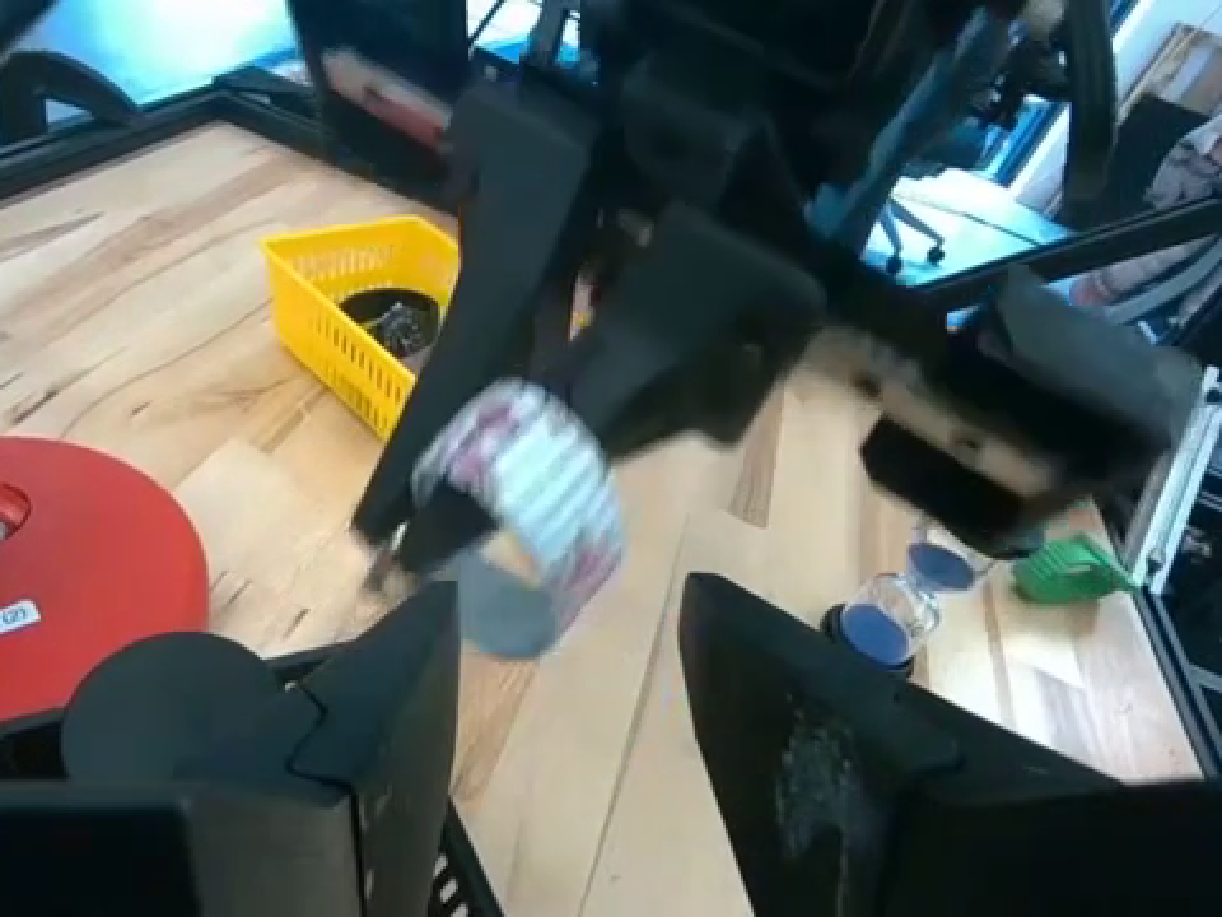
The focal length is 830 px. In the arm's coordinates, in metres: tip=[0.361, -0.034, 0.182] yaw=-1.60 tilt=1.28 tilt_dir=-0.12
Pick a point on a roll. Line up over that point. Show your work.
Roll: at (518, 510)
Spot straight below the gripper: below the picture
Offset right in the picture ≈ -0.008 m
Offset up in the picture ≈ 0.022 m
Picture right, in the arm's axes = (cos(yaw), sin(yaw)) = (cos(-1.60), sin(-1.60)) = (-0.029, -1.000)
Picture up, in the arm's axes = (-sin(yaw), cos(yaw)) = (1.000, -0.029)
Move = offset right * picture right + offset up * picture up = -0.008 * (-0.029, -1.000) + 0.022 * (1.000, -0.029) = (0.022, 0.007) m
Target = tip + move = (0.361, -0.034) + (0.022, 0.007) = (0.383, -0.027) m
Distance to move = sqrt(0.022^2 + 0.007^2) = 0.023 m
Lined up before the move (within 0.02 m)? 0.023 >= 0.02, so no
